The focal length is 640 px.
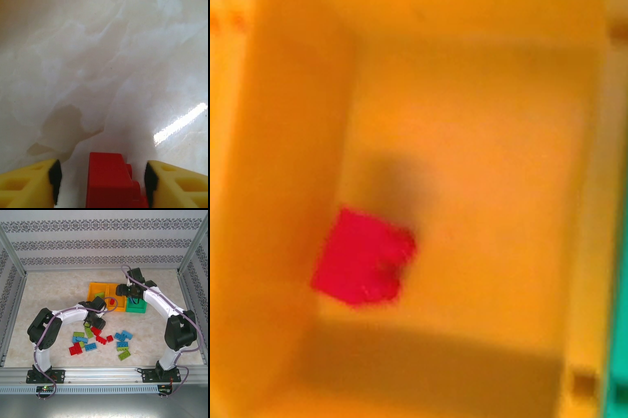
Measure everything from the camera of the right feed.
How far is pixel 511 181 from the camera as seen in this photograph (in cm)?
24.1

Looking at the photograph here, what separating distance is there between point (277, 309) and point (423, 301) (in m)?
0.06

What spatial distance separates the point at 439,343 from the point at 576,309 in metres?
0.09

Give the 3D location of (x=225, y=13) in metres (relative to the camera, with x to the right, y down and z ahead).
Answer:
(-0.059, -0.060, 0.195)

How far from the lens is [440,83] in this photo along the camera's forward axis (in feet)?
0.83

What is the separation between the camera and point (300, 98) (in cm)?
22.6

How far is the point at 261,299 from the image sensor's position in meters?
0.21

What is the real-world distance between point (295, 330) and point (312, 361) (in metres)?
0.02

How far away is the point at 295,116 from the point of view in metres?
0.22

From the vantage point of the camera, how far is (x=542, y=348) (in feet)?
0.76

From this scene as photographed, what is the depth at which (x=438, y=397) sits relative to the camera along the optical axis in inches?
9.40

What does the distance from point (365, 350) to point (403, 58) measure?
0.12 m

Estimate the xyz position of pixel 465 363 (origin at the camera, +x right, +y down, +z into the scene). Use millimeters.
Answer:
(17, 57, 238)

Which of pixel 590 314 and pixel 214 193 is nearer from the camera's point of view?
pixel 590 314

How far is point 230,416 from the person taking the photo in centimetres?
20.7

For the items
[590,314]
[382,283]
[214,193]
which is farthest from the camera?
[382,283]

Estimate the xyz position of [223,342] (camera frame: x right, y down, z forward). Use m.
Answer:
(-0.060, 0.041, 0.198)

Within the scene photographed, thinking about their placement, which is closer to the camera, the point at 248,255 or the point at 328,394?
the point at 248,255

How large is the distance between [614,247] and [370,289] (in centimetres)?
9.2

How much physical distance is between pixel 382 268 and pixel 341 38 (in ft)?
0.30

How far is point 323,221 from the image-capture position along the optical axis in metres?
0.25

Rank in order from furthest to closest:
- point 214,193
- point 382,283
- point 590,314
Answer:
point 382,283 > point 214,193 > point 590,314

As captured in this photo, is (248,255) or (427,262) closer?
(248,255)
